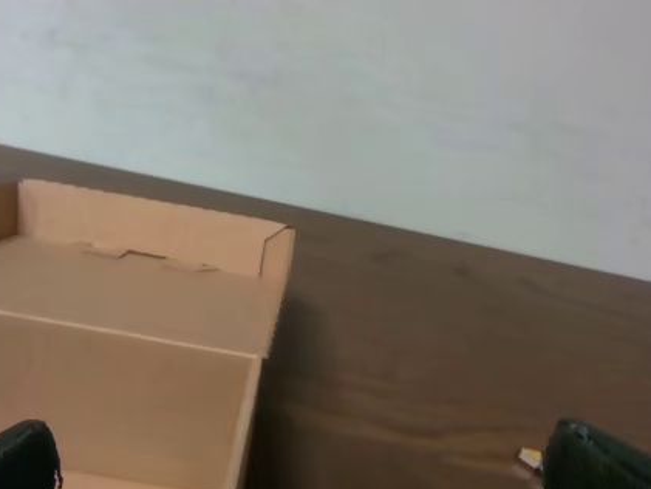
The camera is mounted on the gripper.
Is the separation between the container at (70, 310) and the tool tip below 7 centimetres? No
